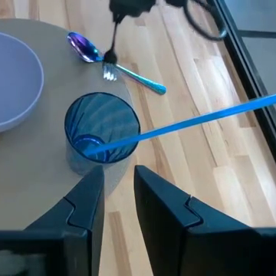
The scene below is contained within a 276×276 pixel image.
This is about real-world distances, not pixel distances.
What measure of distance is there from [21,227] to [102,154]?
5.64 inches

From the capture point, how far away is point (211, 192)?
43.1cm

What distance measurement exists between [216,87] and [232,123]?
0.079 meters

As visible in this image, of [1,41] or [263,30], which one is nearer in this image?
[1,41]

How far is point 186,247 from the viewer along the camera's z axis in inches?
2.58

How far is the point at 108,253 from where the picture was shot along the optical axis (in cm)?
33.8

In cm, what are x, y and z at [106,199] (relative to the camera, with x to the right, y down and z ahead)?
(-4.6, 9.1, 36.5)

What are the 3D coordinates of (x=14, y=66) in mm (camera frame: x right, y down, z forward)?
(-181, -104, 341)

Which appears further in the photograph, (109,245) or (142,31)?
(142,31)

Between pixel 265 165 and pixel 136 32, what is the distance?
35.5cm

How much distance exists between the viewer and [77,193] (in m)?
0.076

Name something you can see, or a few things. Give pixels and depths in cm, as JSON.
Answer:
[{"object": "thin fork", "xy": [111, 56], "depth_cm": 46.5}, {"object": "spoon", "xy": [86, 48], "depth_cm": 43.3}]

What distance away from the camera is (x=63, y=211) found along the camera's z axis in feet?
0.211

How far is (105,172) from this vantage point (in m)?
0.380

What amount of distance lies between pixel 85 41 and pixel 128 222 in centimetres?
31.6

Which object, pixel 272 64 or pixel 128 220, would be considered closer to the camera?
pixel 128 220

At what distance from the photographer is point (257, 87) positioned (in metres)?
0.541

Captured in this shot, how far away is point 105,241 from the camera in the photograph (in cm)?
34.2
